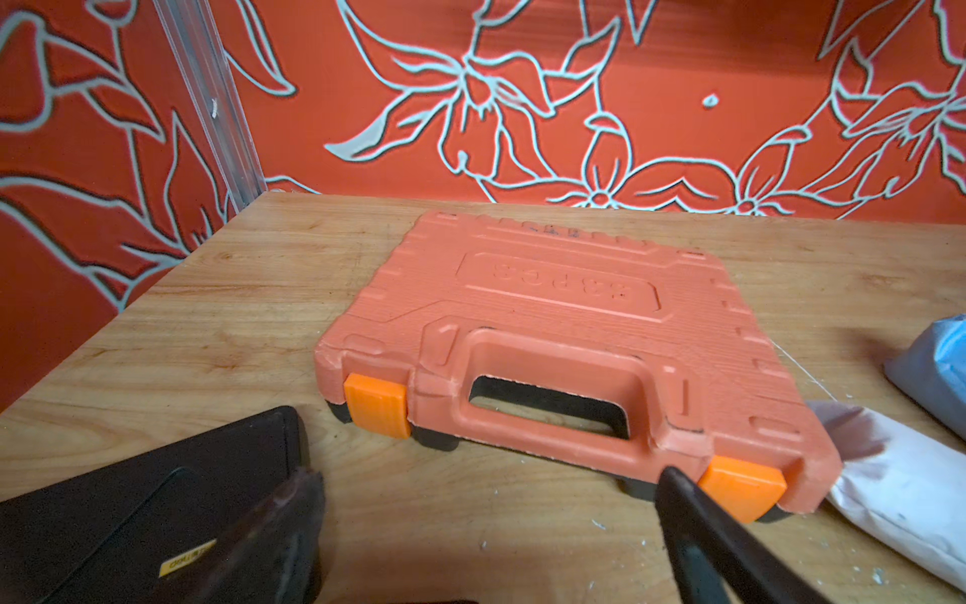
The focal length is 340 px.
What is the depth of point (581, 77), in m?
0.406
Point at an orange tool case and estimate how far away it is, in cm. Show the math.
Position in the image: (564, 341)
Opposite edges: (355, 299), (809, 408)
Size in the image = √((809 - 355)² + (408 - 299)²) = 467 px
True size ≈ 25.8 cm
Distance from the camera = focal length · true size / size in the image = 340 · 25.8 / 467 = 18.8 cm
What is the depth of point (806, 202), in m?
0.515
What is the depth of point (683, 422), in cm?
16.1
